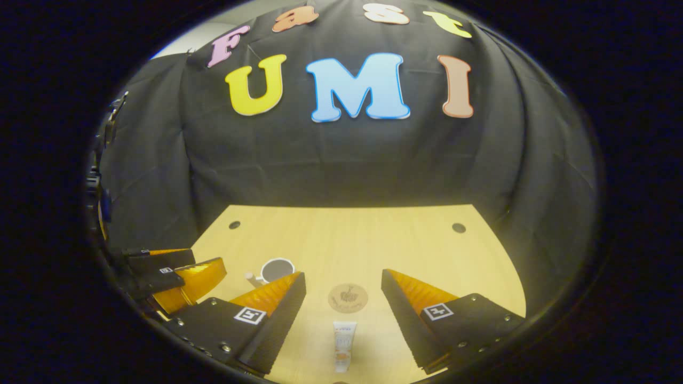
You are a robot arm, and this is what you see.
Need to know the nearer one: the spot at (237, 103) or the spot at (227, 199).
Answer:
the spot at (237, 103)
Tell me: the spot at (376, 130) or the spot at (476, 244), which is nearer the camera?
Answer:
the spot at (476, 244)
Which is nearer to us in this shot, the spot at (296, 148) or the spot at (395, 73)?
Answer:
the spot at (395, 73)
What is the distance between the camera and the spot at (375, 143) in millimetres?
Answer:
561 millimeters
